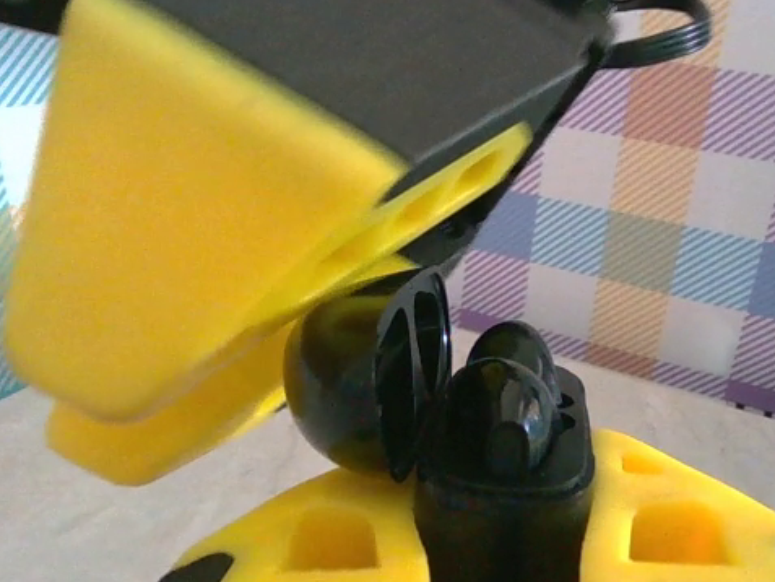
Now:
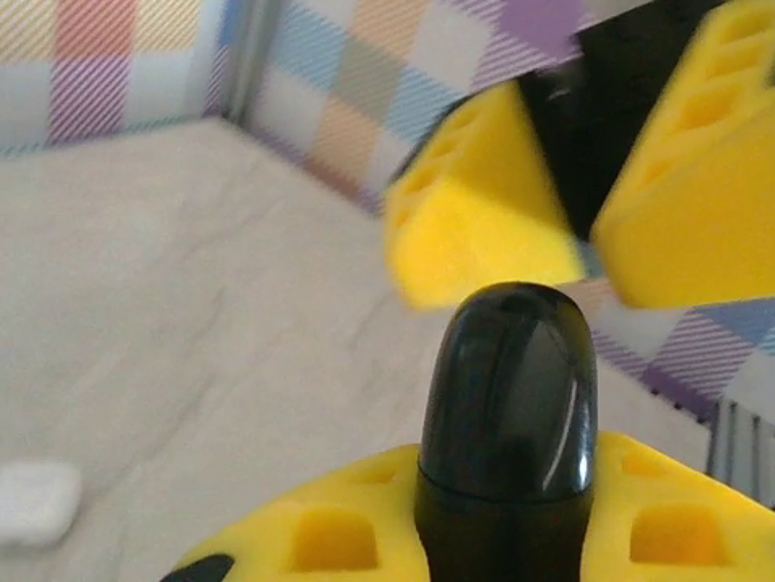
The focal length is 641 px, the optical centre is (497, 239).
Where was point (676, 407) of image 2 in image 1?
[767, 415]
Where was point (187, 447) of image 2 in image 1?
hidden
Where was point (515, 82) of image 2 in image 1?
moved
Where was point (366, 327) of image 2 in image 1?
hidden
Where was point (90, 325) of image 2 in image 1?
[183, 484]
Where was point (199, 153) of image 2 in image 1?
hidden
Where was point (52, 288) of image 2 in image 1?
hidden
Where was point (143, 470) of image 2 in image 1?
out of view
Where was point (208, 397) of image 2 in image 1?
hidden
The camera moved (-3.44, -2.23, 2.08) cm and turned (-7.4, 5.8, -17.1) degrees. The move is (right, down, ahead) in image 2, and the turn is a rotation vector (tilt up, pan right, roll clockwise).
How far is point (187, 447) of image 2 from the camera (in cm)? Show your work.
In image 1: hidden, so can't triangulate
Estimated depth ~ 42.1 cm
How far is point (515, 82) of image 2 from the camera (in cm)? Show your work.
In image 1: it moved, so can't triangulate
Estimated depth ~ 16.5 cm
